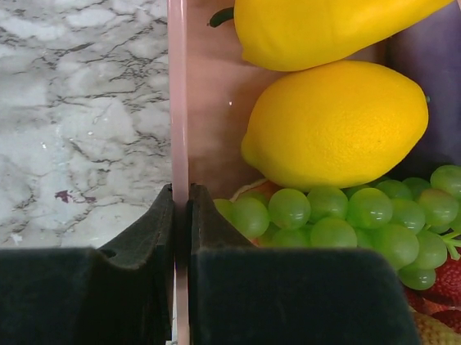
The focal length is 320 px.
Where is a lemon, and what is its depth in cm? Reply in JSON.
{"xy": [338, 123], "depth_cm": 13.9}
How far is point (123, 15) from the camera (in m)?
0.17
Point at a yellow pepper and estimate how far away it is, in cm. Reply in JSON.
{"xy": [309, 9], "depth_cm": 11.0}
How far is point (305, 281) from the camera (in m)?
0.03
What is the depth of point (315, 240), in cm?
13.6
